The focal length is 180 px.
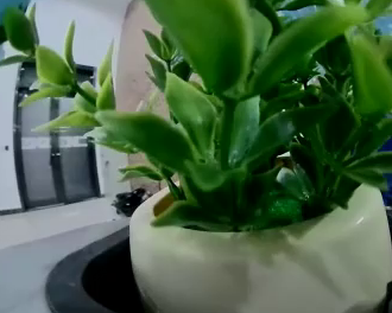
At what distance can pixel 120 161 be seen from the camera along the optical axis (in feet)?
13.889

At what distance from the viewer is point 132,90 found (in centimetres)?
389.0

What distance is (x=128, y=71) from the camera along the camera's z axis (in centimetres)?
404.3

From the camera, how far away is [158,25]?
3.023 meters

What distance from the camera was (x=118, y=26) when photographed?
4.528m

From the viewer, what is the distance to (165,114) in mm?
2898

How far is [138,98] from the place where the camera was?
12.037ft

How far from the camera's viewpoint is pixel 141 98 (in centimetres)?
353.6
